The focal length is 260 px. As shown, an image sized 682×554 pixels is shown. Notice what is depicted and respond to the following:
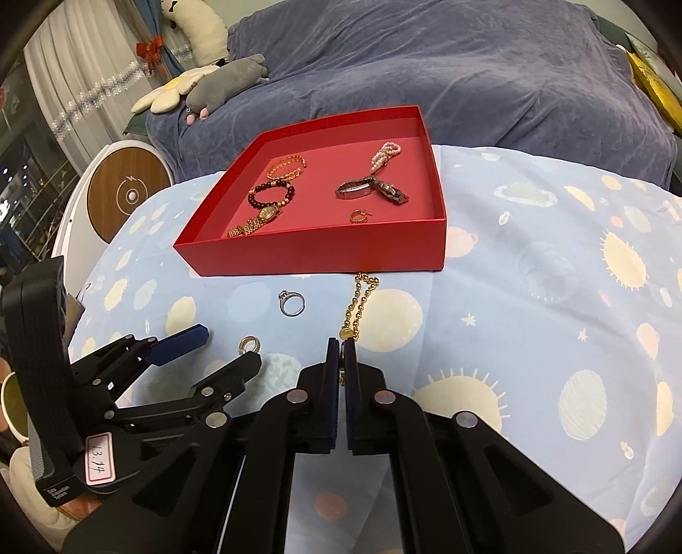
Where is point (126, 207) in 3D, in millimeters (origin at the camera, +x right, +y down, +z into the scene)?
(-907, -293, 804)

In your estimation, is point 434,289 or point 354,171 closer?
point 434,289

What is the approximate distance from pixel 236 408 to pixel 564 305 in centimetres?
25.1

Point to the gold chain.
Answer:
[361,305]

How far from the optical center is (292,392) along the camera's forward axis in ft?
0.261

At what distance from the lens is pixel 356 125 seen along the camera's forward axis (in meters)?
0.323

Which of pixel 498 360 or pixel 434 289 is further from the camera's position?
pixel 434 289

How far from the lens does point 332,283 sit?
0.685ft

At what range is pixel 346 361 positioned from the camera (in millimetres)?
100

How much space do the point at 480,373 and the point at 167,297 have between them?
1.023 ft

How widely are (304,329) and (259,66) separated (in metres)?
1.354

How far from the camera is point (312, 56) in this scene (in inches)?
34.41

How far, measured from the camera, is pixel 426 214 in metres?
0.226

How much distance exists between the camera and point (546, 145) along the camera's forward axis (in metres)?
0.507

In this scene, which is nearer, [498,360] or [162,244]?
[498,360]

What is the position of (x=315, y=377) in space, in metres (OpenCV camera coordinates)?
(-0.009, 0.037, 0.091)

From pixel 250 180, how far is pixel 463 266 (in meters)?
0.298

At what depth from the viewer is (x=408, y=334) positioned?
16.8 cm
